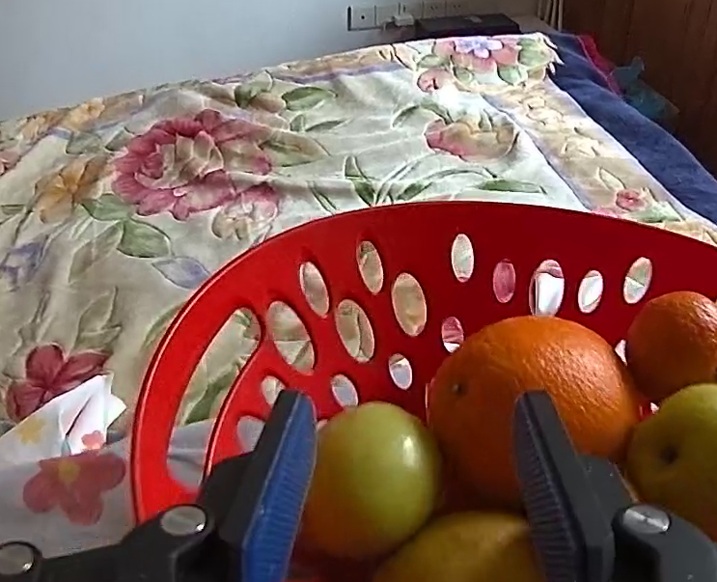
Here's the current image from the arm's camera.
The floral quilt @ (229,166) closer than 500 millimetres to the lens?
No

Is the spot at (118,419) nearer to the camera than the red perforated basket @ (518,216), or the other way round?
The red perforated basket @ (518,216)

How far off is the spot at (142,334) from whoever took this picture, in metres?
Approximately 0.653 metres

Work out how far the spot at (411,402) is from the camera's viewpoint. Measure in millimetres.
Approximately 245 millimetres

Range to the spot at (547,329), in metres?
Approximately 0.199 metres

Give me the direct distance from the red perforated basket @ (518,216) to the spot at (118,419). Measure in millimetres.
Approximately 464 millimetres

